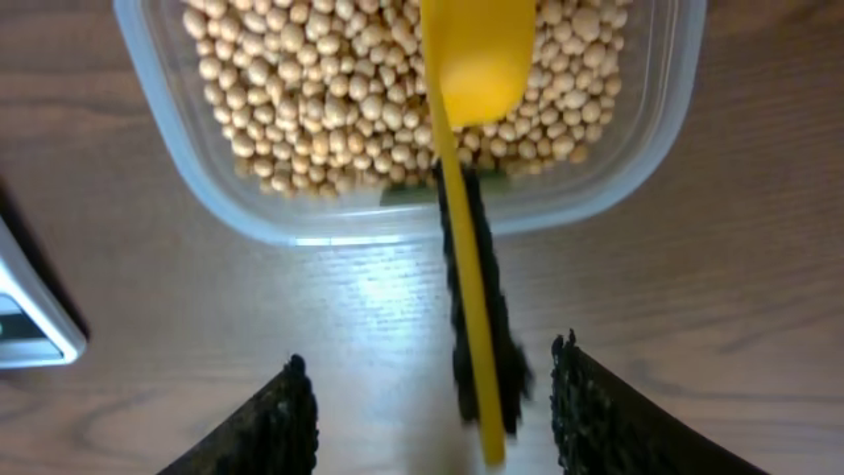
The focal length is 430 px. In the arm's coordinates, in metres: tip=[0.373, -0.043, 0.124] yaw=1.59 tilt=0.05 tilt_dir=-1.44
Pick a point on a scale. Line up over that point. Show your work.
Scale: at (33, 331)
Going straight down, the gripper lands at: (431, 192)
Error right in the image ≈ -0.237 m
Error up in the image ≈ -0.088 m
Image right, in the arm's axes = (cos(yaw), sin(yaw)) = (cos(1.59), sin(1.59)) = (-0.019, 1.000)
Image up, in the arm's axes = (-sin(yaw), cos(yaw)) = (-1.000, -0.019)
Move = error right × image right + error up × image up = -0.237 × (-0.019, 1.000) + (-0.088) × (-1.000, -0.019) = (0.093, -0.235) m
New position = tip + move = (0.373, -0.043) + (0.093, -0.235) = (0.466, -0.278) m
Length of the move = √(0.093² + (-0.235)²) = 0.253 m
Already lined up (within 0.02 m)? 0.253 ≥ 0.02, so no
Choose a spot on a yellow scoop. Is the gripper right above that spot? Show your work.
Yellow scoop: at (478, 66)
Going straight down, the gripper lands at: (431, 192)
Error right in the image ≈ 0.014 m
Error up in the image ≈ 0.064 m
Image right, in the arm's axes = (cos(yaw), sin(yaw)) = (cos(1.59), sin(1.59)) = (-0.019, 1.000)
Image up, in the arm's axes = (-sin(yaw), cos(yaw)) = (-1.000, -0.019)
Move = error right × image right + error up × image up = 0.014 × (-0.019, 1.000) + 0.064 × (-1.000, -0.019) = (-0.064, 0.013) m
New position = tip + move = (0.373, -0.043) + (-0.064, 0.013) = (0.309, -0.030) m
Length of the move = √((-0.064)² + 0.013²) = 0.065 m
Lined up (within 0.02 m)? 0.065 ≥ 0.02, so no
